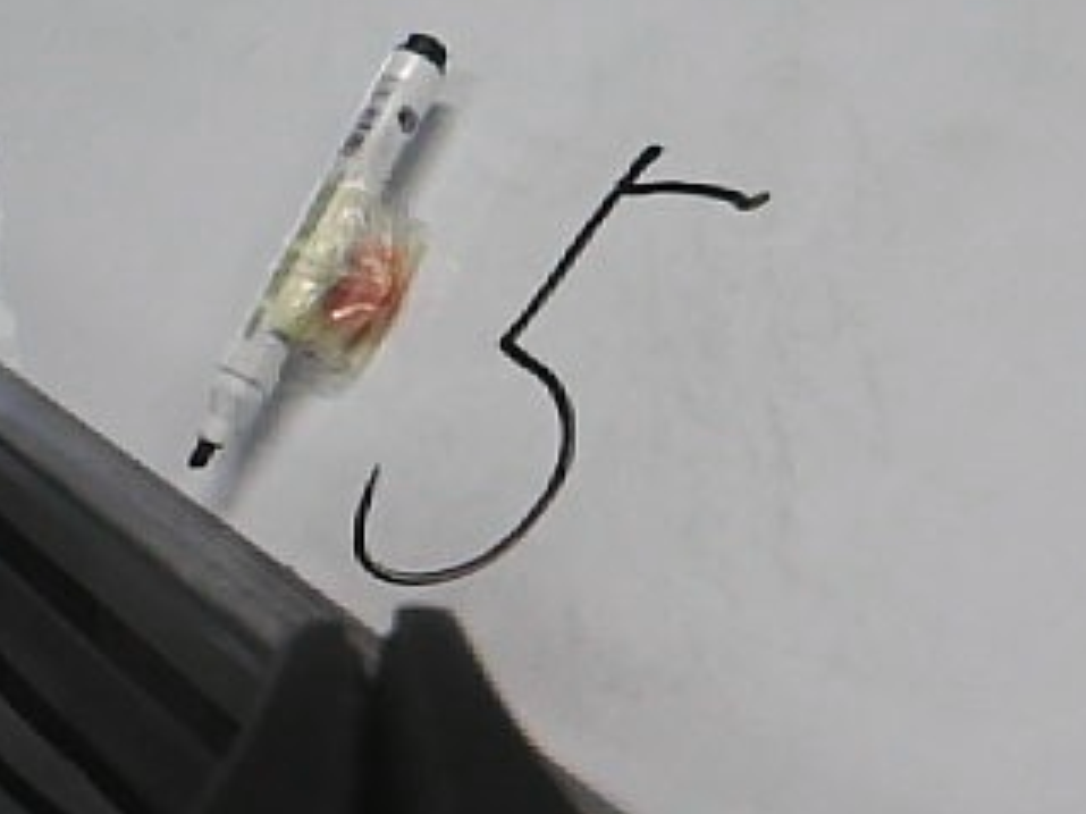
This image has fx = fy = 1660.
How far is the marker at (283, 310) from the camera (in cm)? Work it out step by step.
True span: about 13.1 cm
Opposite edges: (198, 467), (434, 37)
Span in the image = sqrt((434 - 198)^2 + (467 - 37)^2) = 491 px
Depth = focal length * true span / span in the image = 1660 * 13.1 / 491 = 44.3 cm
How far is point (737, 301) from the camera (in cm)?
37.5
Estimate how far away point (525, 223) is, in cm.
42.5
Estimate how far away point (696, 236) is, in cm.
39.1
